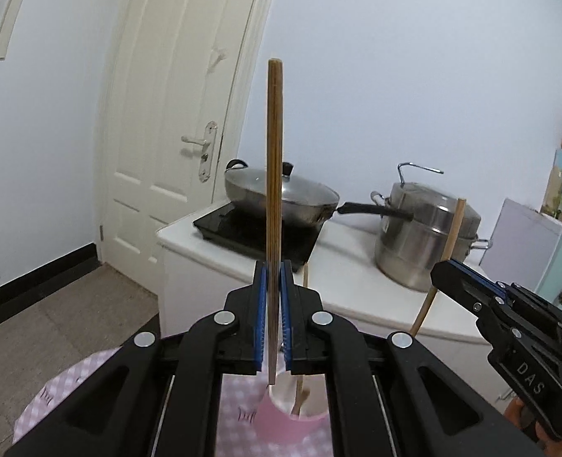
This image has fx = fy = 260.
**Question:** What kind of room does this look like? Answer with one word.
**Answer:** Kitchen

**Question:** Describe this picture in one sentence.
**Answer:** A black gripper with long fingers is at a wooden stick by a pink cup on a checkered cloth, with a pan and a metal pot on a white counter behind.

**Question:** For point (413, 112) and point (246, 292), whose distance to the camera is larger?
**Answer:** point (413, 112)

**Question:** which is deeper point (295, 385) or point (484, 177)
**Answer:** point (484, 177)

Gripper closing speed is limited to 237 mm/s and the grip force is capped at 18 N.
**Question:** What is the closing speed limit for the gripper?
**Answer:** 237 mm/s

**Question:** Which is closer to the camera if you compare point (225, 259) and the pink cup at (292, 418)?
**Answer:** pink cup at (292, 418)

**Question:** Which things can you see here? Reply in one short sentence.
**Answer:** I can see a pink cup holding wooden sticks, a lidded pan on a black stove, a metal pot, a white door and black gripper parts.

